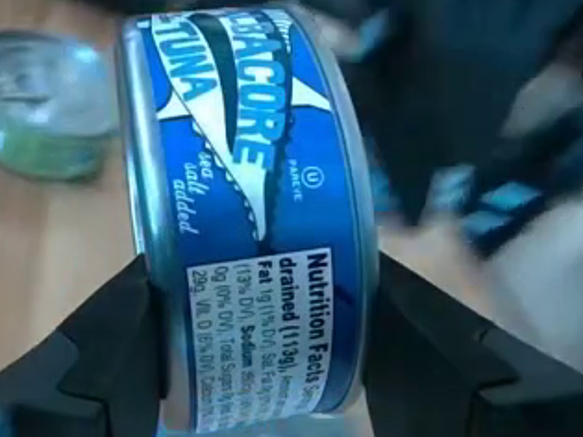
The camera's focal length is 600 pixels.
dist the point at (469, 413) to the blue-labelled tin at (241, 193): 4.1 centimeters.
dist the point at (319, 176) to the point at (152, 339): 3.4 centimeters.
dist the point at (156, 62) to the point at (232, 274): 3.6 centimeters.
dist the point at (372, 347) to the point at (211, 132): 3.9 centimeters.
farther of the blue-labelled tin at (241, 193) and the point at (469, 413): The blue-labelled tin at (241, 193).
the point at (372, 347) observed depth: 9.0 centimeters.
